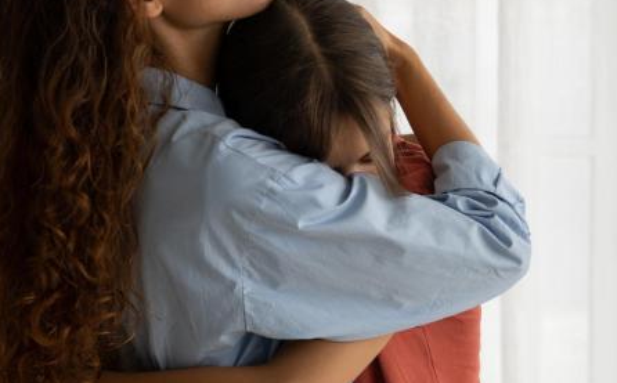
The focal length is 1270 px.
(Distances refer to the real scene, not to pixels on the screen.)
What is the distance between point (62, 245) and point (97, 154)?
9cm

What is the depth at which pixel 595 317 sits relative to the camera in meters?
2.71

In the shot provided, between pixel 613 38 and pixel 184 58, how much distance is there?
156 centimetres

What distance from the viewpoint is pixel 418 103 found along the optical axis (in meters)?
1.44

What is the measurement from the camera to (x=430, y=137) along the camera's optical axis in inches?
55.7

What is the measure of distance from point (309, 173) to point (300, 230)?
0.20 ft

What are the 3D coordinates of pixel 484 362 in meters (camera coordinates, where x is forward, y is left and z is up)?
(2.75, -0.38, -0.37)

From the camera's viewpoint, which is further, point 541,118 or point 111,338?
point 541,118

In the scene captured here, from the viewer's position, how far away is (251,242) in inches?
44.7

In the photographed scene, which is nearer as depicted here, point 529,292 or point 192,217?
point 192,217

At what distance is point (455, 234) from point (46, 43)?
0.43 metres

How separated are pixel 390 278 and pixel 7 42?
1.44 ft

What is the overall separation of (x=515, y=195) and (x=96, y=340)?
45cm

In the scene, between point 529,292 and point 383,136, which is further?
point 529,292

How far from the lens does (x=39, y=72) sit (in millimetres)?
1204

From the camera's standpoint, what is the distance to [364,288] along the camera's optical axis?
1.17 m

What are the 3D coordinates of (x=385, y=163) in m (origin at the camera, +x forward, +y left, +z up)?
(1.25, -0.08, 0.03)

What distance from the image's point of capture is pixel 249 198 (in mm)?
1127

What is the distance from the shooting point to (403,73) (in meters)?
1.46

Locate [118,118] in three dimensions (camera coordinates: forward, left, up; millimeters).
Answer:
(1187, 178, 69)

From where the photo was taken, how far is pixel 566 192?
2692mm
